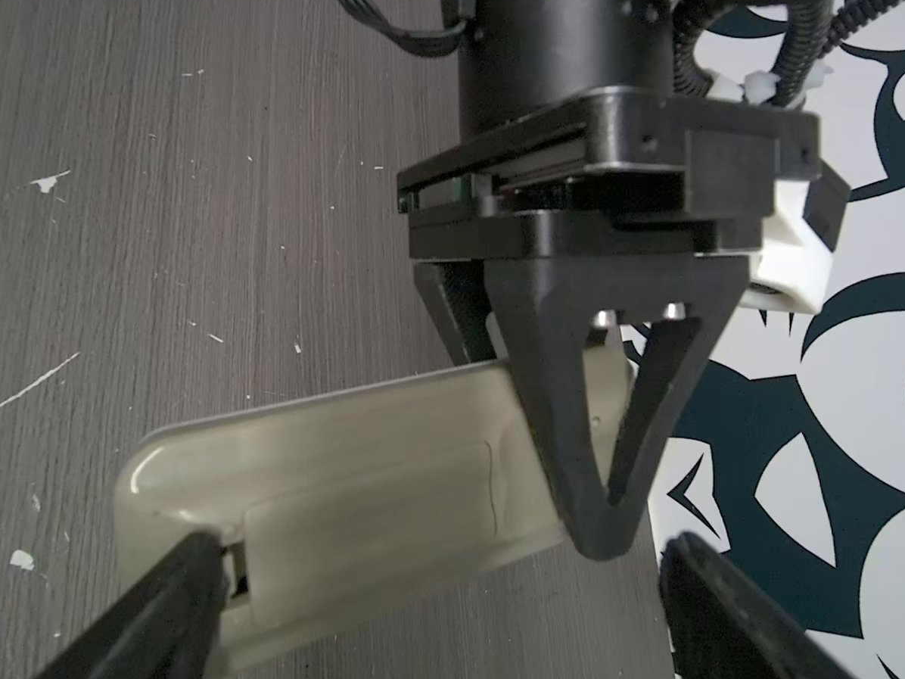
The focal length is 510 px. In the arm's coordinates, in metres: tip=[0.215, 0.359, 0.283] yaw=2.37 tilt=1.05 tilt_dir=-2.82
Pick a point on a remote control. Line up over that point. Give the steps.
Remote control: at (350, 476)
Spot straight below the gripper: (375, 551)
Error right in the picture: about -0.008 m
Error up in the picture: about 0.014 m
Picture right, in the arm's axes = (cos(yaw), sin(yaw)) = (cos(2.37), sin(2.37)) = (-0.717, 0.697)
Picture up, in the arm's axes = (-sin(yaw), cos(yaw)) = (-0.697, -0.717)
Move = error right * picture right + error up * picture up = -0.008 * (-0.717, 0.697) + 0.014 * (-0.697, -0.717) = (-0.004, -0.016) m
New position = tip + move = (0.215, 0.359) + (-0.004, -0.016) = (0.211, 0.343) m
Length of the move = sqrt((-0.004)^2 + (-0.016)^2) = 0.016 m
Lined up before the move (within 0.02 m)? 0.016 < 0.02, so yes
